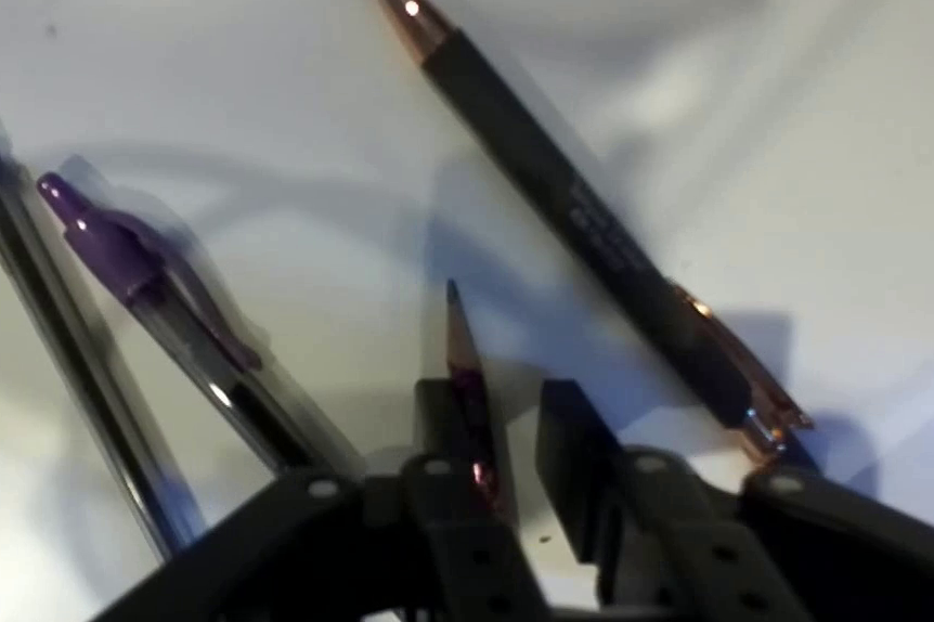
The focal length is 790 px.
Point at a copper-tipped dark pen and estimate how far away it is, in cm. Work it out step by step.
Position in the image: (730, 380)
Edges: (556, 233), (598, 196)
Size in the image = √((598 − 556)² + (233 − 196)²) = 56 px
True size ≈ 1.1 cm
Depth = focal length × true size / size in the image = 790 × 1.1 / 56 = 15.5 cm
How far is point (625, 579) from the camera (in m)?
0.119
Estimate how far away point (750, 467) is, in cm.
17.6
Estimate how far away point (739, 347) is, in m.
0.168
